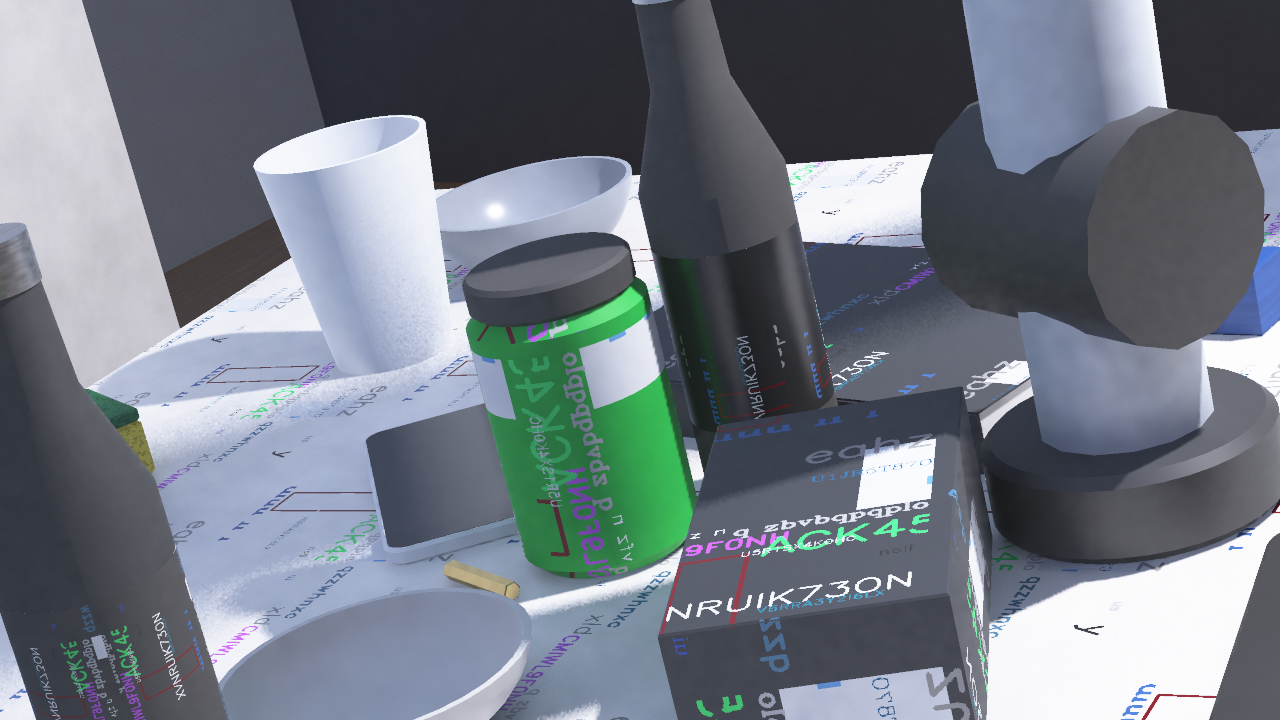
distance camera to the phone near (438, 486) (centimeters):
118
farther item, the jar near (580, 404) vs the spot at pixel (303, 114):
spot at pixel (303, 114)
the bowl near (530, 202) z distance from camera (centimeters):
154
